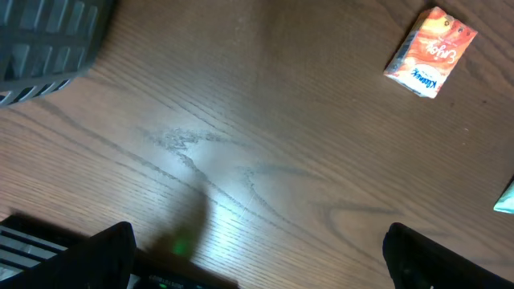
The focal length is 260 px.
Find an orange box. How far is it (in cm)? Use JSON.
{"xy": [438, 40], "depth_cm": 25.3}
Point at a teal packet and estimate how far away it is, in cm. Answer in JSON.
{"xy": [500, 205], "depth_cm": 33.9}
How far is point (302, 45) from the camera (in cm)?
27.9
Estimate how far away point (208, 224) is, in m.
0.337
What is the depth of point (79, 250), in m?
0.070
